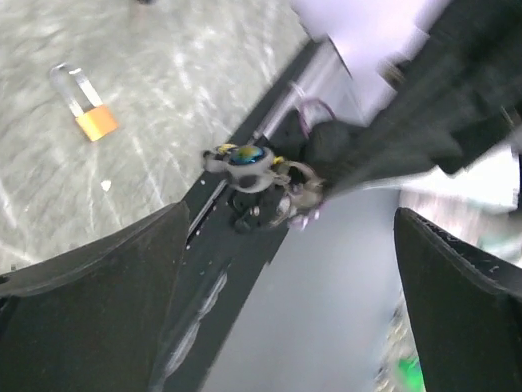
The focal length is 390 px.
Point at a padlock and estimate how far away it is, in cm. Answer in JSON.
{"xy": [97, 121], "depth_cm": 36.7}
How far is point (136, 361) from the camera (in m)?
0.10
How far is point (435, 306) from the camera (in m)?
0.10
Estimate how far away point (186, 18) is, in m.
0.47
